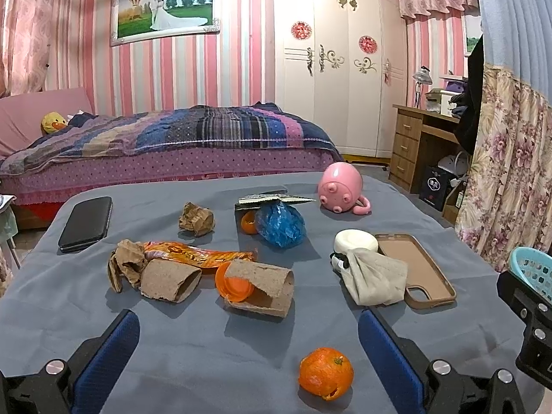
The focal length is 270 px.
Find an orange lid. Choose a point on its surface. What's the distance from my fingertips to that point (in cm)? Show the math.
Where the fingertips would meet: pixel (246, 306), depth ≈ 13.1 cm
Orange lid: pixel (236, 290), depth ≈ 25.4 cm
Ahead = object depth - fingertip depth = 25.4 - 13.1 = 12.3 cm
Right of the fingertips ≈ -1.0 cm
Down from the fingertips ≈ 1.7 cm
Total distance = sqrt(ahead^2 + right^2 + down^2) = sqrt(12.3^2 + (-1.0)^2 + 1.7^2) = 12.5 cm
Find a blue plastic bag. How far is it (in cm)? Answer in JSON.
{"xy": [279, 222], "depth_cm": 31.4}
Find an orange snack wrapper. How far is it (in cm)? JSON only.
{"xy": [176, 251], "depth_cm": 31.3}
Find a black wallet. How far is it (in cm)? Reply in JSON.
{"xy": [90, 216], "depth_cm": 39.2}
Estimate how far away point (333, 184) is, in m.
0.413
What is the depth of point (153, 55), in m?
2.462
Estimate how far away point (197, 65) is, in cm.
259.6
